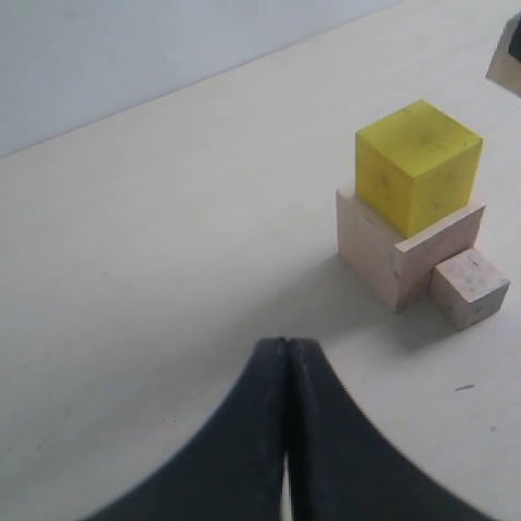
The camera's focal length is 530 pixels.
[request] Once the photo is flipped left to right, which side of the frame holds the tiny wood cube seen at column 468, row 290, left or right?
[reply] left
[request] Swinging the camera to the left, is the large pale wood cube seen at column 395, row 265 lost from view later or earlier than the middle of the current shot?
[reply] earlier
[request] To centre the large pale wood cube seen at column 395, row 265 by extending the frame, which side should I extend, right or left?
[reply] right
